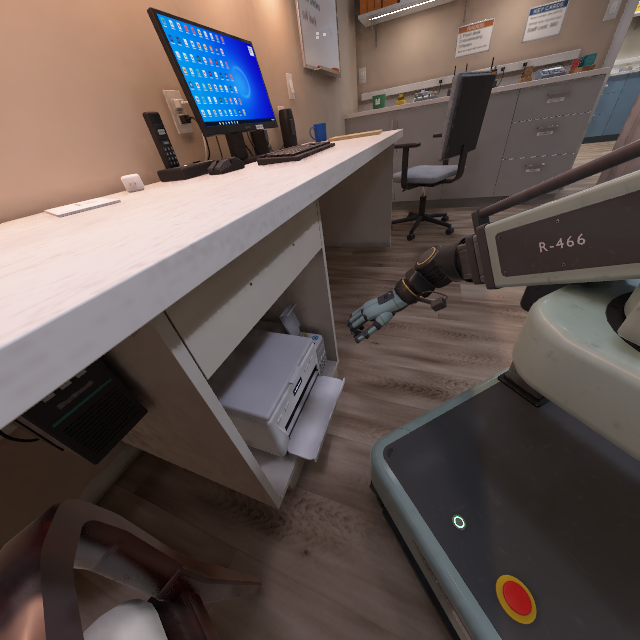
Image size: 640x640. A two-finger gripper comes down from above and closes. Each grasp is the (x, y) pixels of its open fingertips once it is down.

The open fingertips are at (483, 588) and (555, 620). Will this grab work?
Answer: Yes

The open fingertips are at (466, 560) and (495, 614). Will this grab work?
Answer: No

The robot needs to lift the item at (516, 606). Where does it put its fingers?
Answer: [[500, 570], [535, 629]]

